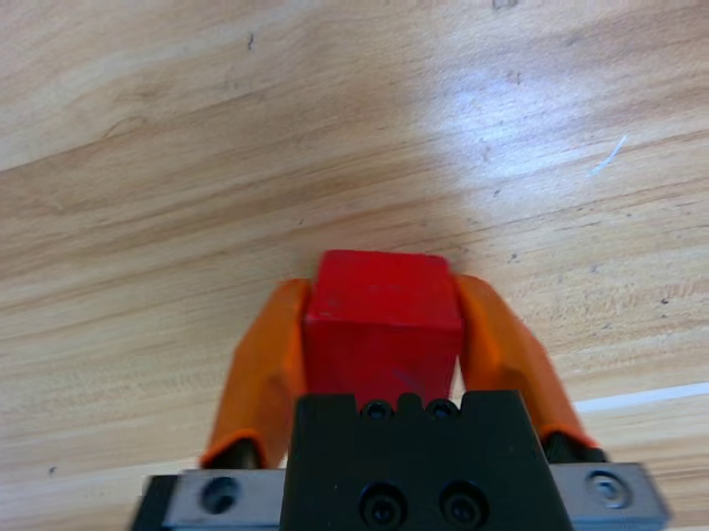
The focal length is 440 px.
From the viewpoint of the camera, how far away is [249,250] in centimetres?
14.7

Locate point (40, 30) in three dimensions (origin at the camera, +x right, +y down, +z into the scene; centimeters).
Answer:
(-8.6, -6.6, 11.9)

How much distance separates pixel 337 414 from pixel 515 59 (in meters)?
0.101

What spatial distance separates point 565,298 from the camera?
148 mm

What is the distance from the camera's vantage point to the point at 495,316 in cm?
11.3

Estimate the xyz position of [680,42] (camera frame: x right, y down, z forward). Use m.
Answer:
(0.084, -0.058, 0.111)

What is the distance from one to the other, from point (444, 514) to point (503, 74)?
107 mm

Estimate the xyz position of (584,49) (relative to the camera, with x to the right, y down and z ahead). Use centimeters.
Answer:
(6.0, -5.8, 11.3)

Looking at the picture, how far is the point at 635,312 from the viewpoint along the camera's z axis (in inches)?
5.87

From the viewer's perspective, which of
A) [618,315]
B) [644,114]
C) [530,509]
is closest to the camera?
[530,509]

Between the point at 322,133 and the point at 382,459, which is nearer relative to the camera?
the point at 382,459

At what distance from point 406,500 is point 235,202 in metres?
0.105

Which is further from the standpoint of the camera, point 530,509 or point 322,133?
point 322,133

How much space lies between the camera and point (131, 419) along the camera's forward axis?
0.191 m

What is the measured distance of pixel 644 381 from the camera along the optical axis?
0.534ft

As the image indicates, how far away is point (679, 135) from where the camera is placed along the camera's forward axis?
0.121 m

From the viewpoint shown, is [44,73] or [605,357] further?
[605,357]

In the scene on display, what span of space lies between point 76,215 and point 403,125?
0.366 feet

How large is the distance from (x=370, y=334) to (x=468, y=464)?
0.164ft

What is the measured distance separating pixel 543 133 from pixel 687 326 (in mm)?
90

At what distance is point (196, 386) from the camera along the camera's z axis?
0.586 feet

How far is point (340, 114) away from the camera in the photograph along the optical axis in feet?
0.408

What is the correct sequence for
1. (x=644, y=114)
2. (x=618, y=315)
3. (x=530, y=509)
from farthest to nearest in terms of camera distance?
(x=618, y=315)
(x=644, y=114)
(x=530, y=509)
